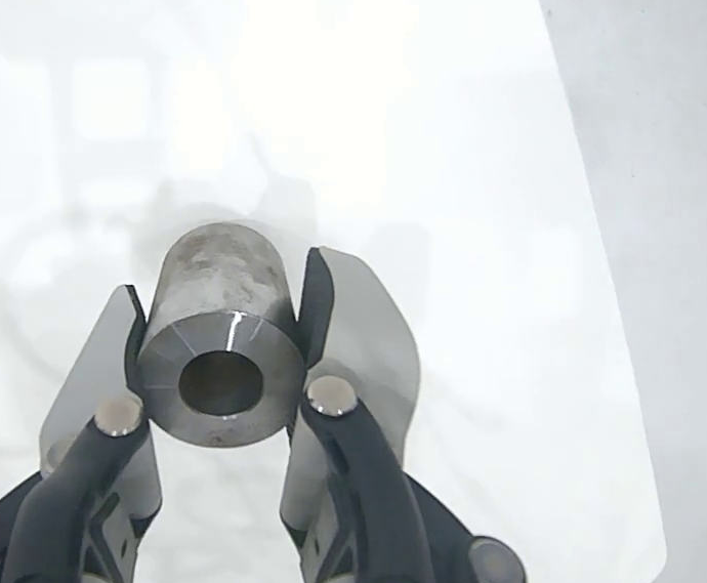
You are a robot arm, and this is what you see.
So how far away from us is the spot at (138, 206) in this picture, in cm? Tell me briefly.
The spot at (138, 206) sits 13.9cm from the camera.
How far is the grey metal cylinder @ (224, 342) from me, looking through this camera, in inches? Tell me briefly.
The grey metal cylinder @ (224, 342) appears at a camera distance of 3.8in.
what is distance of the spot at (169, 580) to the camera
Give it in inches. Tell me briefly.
The z-distance from the camera to the spot at (169, 580) is 9.0in.
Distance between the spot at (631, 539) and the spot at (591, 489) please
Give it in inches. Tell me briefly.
Going straight from the spot at (631, 539) to the spot at (591, 489) covers 1.7in.
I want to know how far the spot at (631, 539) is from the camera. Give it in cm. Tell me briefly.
In camera coordinates, the spot at (631, 539) has a depth of 24.9cm.
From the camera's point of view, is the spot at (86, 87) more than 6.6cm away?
yes
